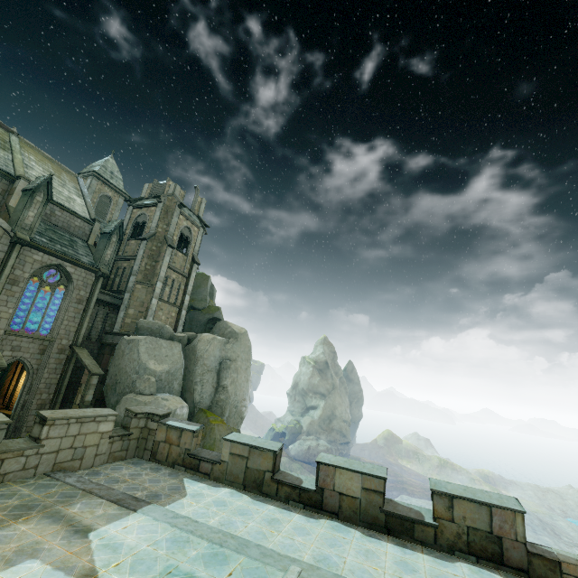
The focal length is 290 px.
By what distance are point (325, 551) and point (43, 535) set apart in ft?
21.4

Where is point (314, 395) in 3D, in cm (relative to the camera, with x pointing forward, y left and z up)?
(7056, -628, -2591)

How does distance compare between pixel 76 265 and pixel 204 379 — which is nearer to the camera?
pixel 76 265

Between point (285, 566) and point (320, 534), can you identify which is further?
point (320, 534)

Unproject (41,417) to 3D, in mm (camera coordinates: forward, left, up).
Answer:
(9391, 8055, -4182)

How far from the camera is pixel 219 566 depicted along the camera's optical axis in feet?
19.9

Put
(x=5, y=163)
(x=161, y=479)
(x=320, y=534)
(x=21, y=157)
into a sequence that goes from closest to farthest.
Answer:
1. (x=320, y=534)
2. (x=161, y=479)
3. (x=5, y=163)
4. (x=21, y=157)

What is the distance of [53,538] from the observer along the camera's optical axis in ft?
20.4

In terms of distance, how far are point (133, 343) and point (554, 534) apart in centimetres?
7321

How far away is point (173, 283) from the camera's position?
29922 millimetres

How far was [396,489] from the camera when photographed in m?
56.2

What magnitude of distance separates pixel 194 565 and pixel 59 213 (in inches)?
1093

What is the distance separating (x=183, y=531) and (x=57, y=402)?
66.7 feet

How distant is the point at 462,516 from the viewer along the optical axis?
327 inches

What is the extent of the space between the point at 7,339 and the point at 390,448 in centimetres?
8661

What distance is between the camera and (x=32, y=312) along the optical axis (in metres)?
25.3

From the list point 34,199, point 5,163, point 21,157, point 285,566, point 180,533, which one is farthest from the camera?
point 21,157

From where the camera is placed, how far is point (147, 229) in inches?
1145

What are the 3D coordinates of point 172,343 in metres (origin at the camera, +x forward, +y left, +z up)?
(24.94, 10.09, -4.71)

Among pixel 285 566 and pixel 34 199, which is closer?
pixel 285 566

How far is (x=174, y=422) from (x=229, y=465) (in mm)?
3315

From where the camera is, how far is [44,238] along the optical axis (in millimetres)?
21234

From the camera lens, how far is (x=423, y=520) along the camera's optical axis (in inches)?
335
